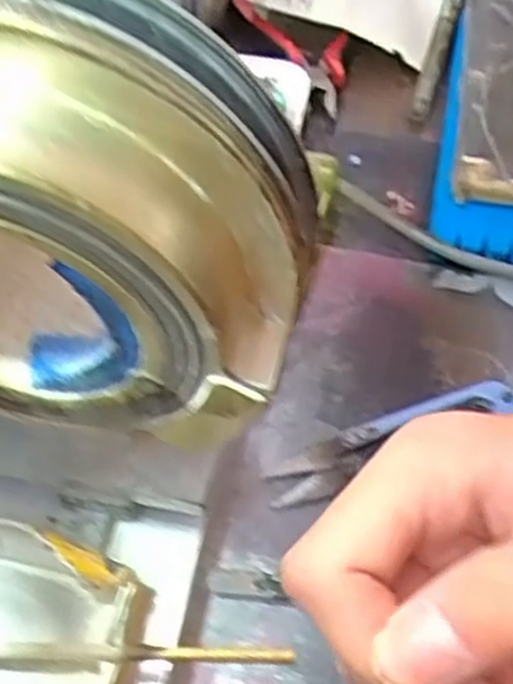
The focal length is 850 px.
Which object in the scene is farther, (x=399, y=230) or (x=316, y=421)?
(x=399, y=230)

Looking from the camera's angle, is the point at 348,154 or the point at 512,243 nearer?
the point at 512,243

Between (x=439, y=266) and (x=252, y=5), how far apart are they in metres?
0.17

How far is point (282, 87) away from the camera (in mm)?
414

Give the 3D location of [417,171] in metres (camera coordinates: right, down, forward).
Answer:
(0.075, -0.079, 0.417)

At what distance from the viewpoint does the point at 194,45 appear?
0.16 metres

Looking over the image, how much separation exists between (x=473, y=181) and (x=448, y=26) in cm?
10.1

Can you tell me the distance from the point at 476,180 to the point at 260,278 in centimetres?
22.8

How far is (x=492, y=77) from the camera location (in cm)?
42.4

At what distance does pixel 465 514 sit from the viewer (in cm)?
18.0

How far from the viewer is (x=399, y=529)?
0.17 m

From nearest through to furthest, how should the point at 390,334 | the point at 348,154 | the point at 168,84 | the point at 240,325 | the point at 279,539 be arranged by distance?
1. the point at 168,84
2. the point at 240,325
3. the point at 279,539
4. the point at 390,334
5. the point at 348,154

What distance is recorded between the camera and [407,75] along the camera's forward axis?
0.45 m

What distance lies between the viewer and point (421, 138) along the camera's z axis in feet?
1.41

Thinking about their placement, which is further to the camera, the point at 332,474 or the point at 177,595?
the point at 332,474

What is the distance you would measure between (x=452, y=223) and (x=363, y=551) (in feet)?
0.79

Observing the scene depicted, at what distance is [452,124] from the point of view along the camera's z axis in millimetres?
414

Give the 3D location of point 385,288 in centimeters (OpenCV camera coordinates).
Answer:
(5.6, -2.2, 38.0)

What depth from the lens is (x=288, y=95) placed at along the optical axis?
0.42 m

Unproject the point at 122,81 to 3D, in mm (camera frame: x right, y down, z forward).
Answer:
(-24, -45, 152)

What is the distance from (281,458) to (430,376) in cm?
7.4

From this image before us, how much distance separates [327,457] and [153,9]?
0.20m

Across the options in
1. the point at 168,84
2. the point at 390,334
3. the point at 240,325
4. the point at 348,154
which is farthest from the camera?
the point at 348,154
